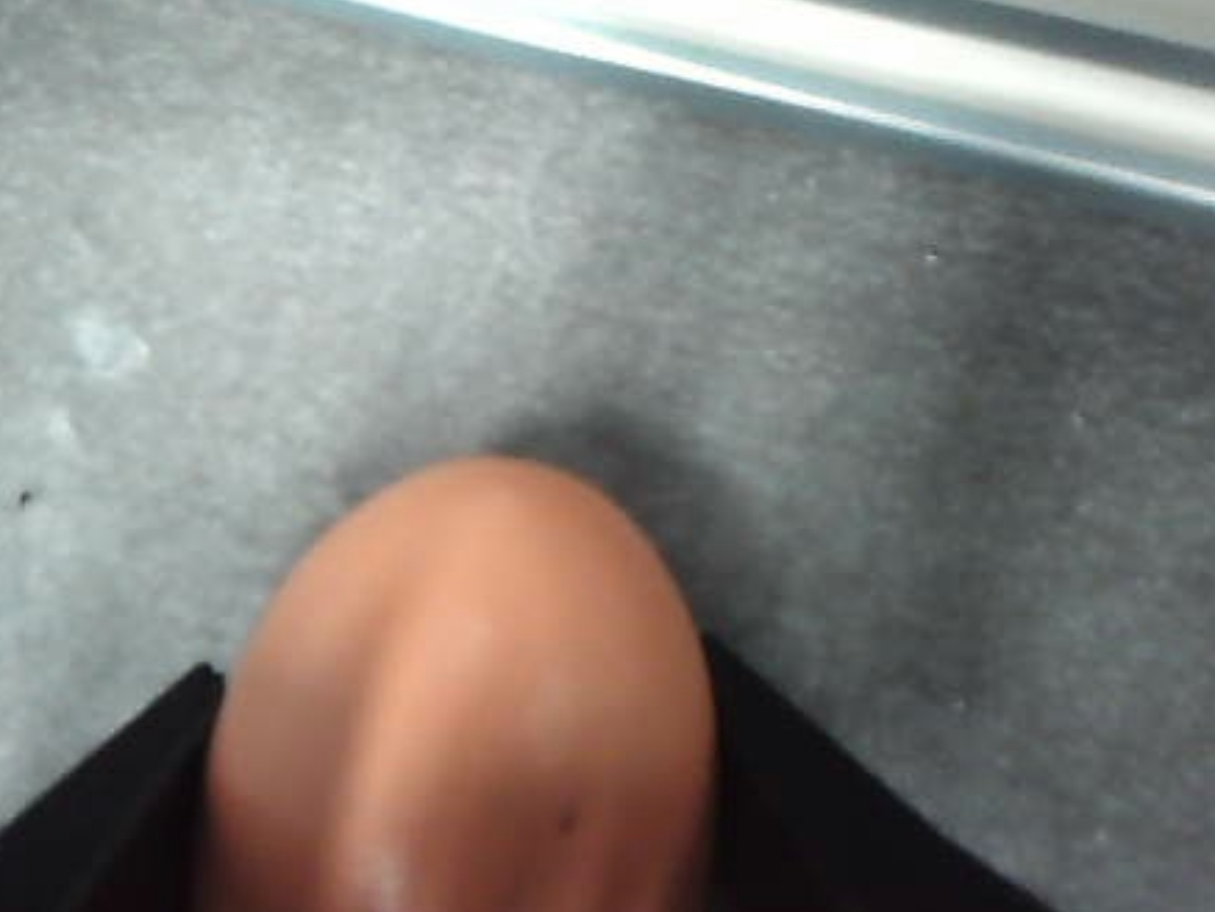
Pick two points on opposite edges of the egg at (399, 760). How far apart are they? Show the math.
Actual span ≈ 3.8 cm
Endpoints: (209, 760), (713, 760)
Apparent span = 713 - 209 = 504 px
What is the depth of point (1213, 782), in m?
0.120
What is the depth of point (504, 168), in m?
0.140
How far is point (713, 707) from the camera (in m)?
0.103
